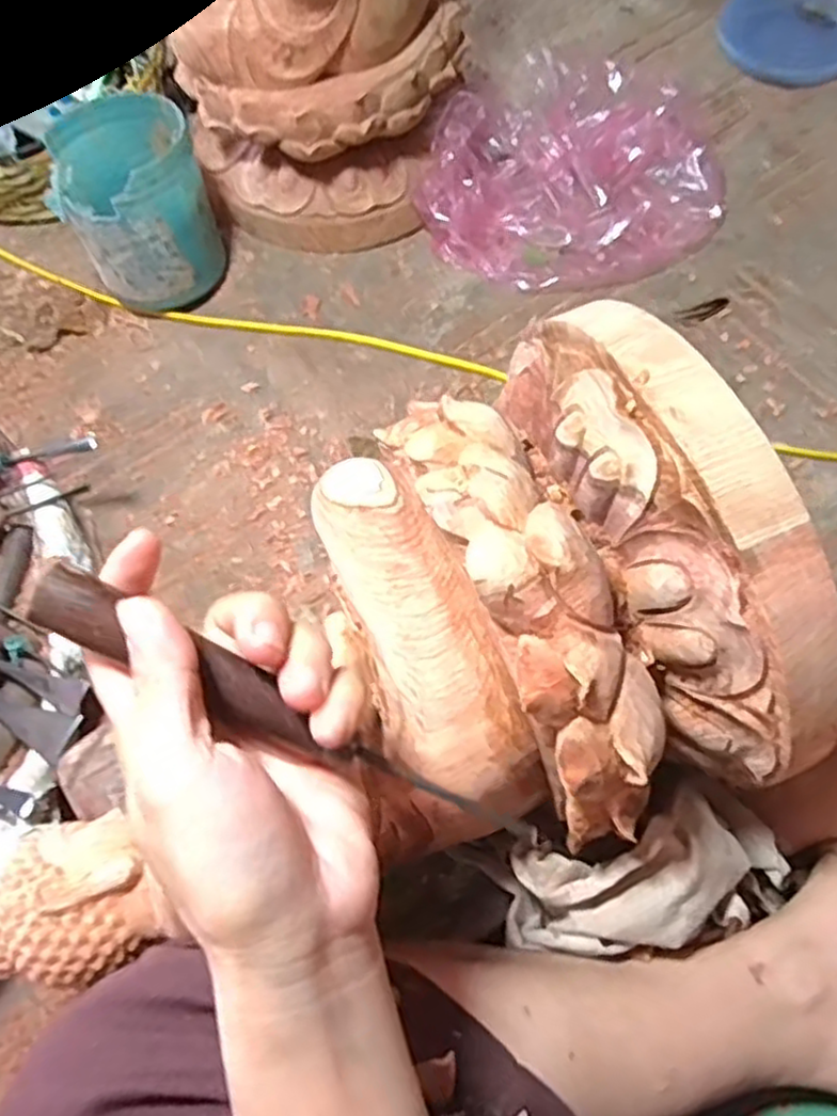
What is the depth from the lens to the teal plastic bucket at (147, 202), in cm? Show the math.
Opposite edges: (99, 97), (163, 311)
True size parallel to the image plane ≈ 18.4 cm
Size in the image = √((163 - 99)² + (311 - 97)²) = 223 px
Focal length ≈ 770 px
Depth = focal length × true size / size in the image = 770 × 18.4 / 223 = 63.5 cm
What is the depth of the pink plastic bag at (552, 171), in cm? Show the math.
Opposite edges: (415, 185), (725, 185)
True size parallel to the image plane ≈ 26.5 cm
Size in the image = 725 - 415 = 310 px
Depth = focal length × true size / size in the image = 770 × 26.5 / 310 = 65.8 cm
